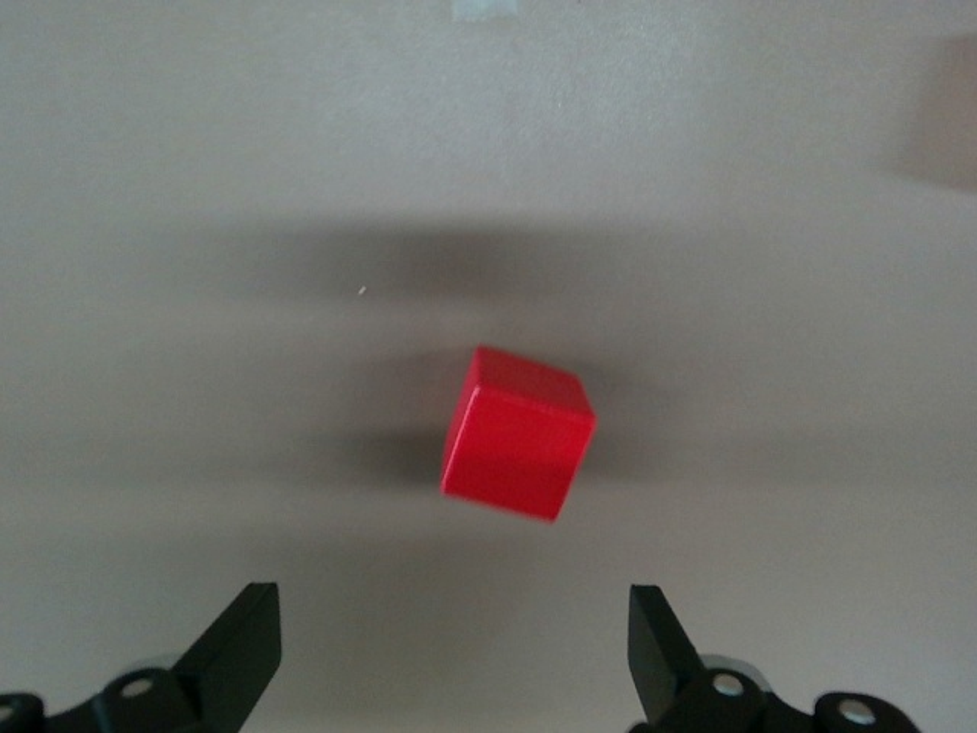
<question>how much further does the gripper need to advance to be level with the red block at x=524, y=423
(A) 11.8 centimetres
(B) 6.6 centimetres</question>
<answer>B</answer>
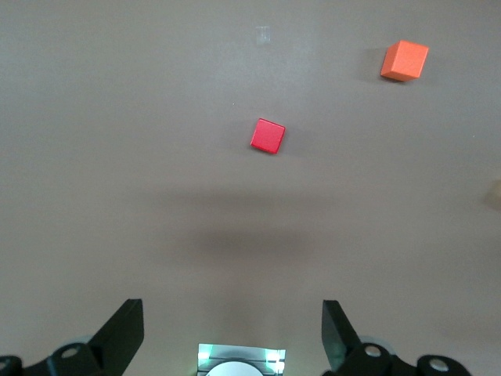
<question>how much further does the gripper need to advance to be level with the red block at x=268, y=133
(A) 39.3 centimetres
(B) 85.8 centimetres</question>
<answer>A</answer>
